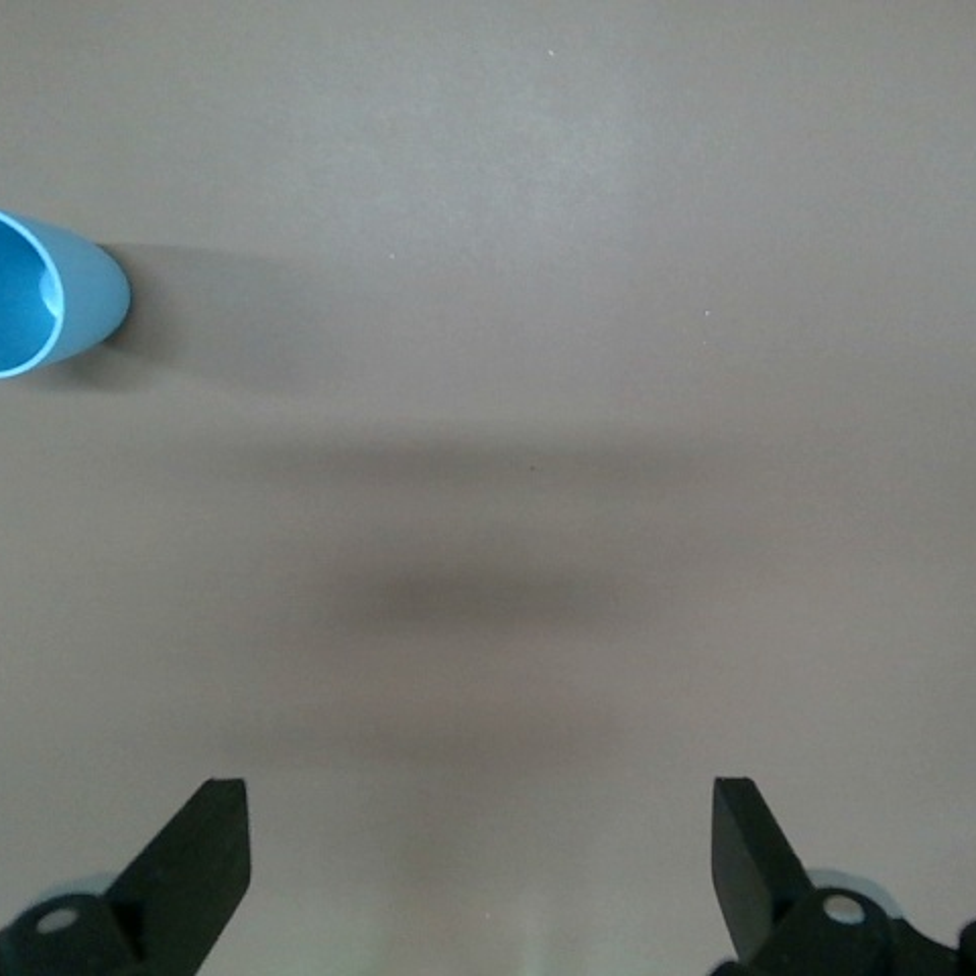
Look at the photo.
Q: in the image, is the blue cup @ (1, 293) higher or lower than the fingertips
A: higher
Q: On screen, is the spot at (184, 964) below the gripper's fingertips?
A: yes
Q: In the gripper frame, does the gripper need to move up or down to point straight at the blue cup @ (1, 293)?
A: up
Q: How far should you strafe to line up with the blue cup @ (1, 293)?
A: left 28.2 cm
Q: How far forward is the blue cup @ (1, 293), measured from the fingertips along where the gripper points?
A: about 27.7 cm
